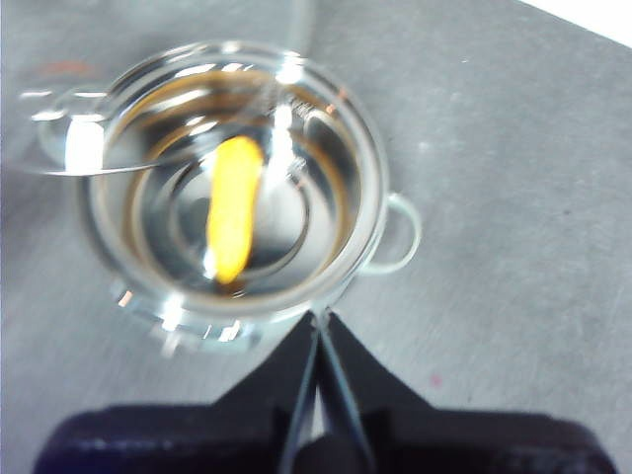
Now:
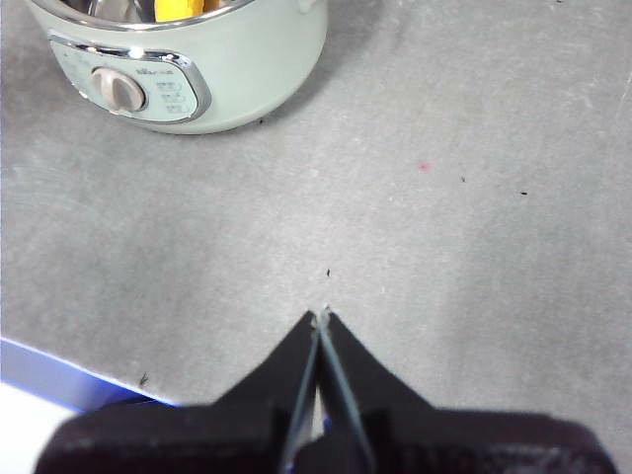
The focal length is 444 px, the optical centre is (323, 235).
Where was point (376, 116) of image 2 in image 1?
[398, 321]
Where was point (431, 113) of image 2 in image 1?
[446, 323]
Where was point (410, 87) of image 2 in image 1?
[430, 293]
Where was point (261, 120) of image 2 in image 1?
hidden
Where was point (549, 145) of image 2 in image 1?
[543, 370]
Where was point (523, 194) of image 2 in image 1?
hidden
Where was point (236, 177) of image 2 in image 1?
hidden
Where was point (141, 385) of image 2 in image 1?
out of view
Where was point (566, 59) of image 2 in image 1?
[566, 278]
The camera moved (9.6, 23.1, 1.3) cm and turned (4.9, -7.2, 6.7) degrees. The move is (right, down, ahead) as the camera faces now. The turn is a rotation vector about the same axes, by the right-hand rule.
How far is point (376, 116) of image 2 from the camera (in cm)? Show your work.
Same point in image 1: (398, 321)
Lens distortion: small
With the camera's turn undone = (398, 321) rotated by (-4.9, 7.2, -6.7) degrees = (471, 351)
Disparity in y = 351 - 116 = 235 px
Pixels from centre = 351 - 235 = 116 px
Depth = (focal length * move down - pixels from centre * move ahead) / disparity = (444 * 23.1 - 116 * 1.3) / 235 = (10256.4 - 150.8) / 235 = 10105.6 / 235 = 43.0 cm
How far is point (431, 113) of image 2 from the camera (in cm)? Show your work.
Same point in image 1: (446, 323)
Lens distortion: small
With the camera's turn undone = (446, 323) rotated by (-4.9, 7.2, -6.7) degrees = (524, 349)
Disparity in y = 349 - 113 = 236 px
Pixels from centre = 349 - 235 = 114 px
Depth = (focal length * move down - pixels from centre * move ahead) / disparity = (444 * 23.1 - 114 * 1.3) / 236 = (10256.4 - 148.2) / 236 = 10108.2 / 236 = 42.8 cm
